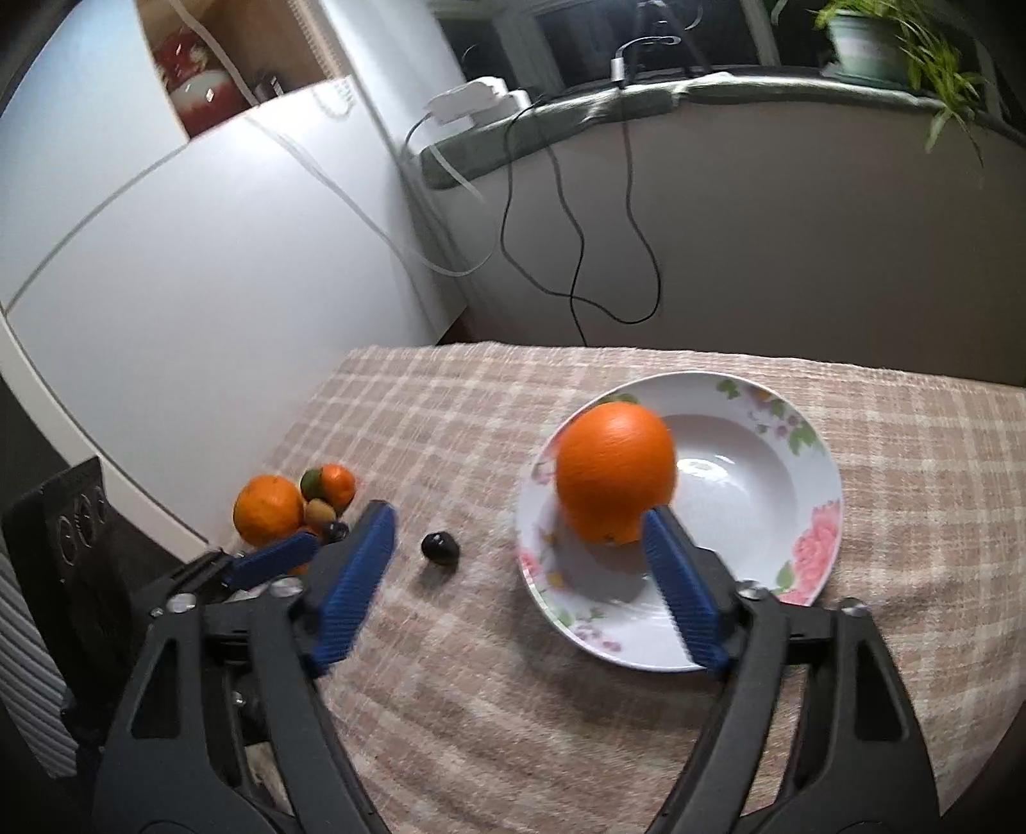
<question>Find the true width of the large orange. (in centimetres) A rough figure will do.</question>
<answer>Roughly 6 centimeters</answer>
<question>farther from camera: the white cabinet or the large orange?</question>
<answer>The white cabinet</answer>
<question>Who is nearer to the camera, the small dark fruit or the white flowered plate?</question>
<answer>The white flowered plate</answer>
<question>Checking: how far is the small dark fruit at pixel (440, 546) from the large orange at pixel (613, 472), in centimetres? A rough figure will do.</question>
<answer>Roughly 12 centimeters</answer>
